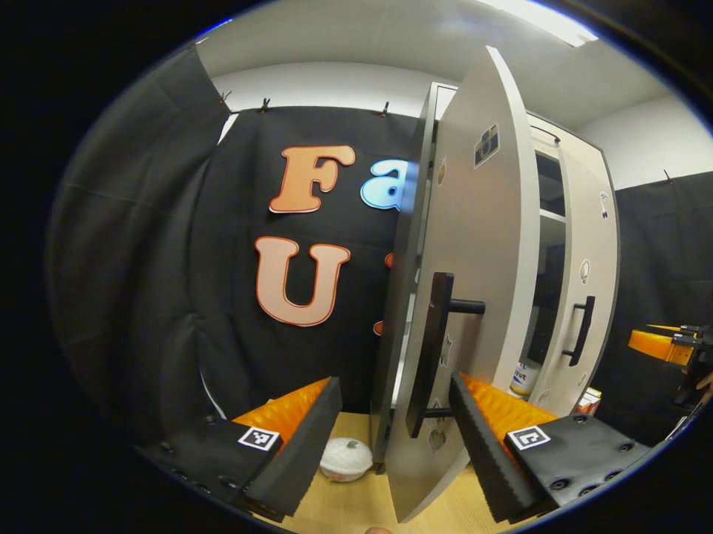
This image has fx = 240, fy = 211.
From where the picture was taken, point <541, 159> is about 414 millimeters away.
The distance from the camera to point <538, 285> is 647 millimeters.
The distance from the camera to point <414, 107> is 882 millimeters.
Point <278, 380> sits 792 millimeters from the camera.
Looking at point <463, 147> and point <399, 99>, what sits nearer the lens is point <463, 147>.
